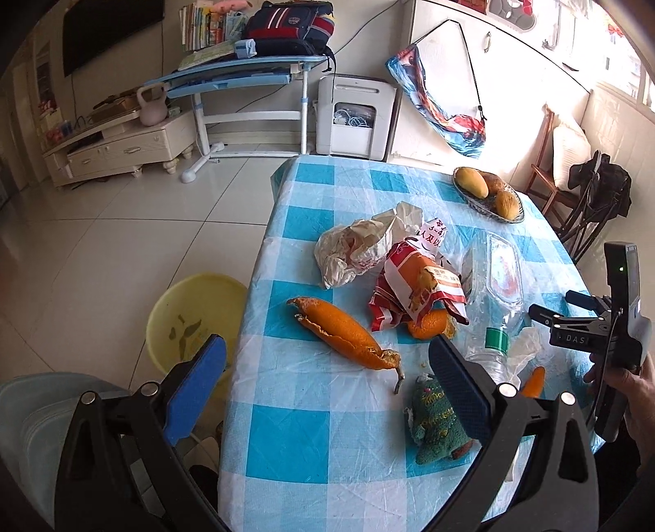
Q1. Tell me the distance between the white appliance at column 354, row 119 and the spot at column 426, row 469.
A1. Around 130 centimeters

Q2. Out of the long orange peel at column 340, row 334 and the blue desk at column 242, row 78, which one is the farther away?
A2. The blue desk

Q3. If I'm looking through this camera, how far away is the blue checked tablecloth at column 311, row 442?
A3. Around 14 centimeters

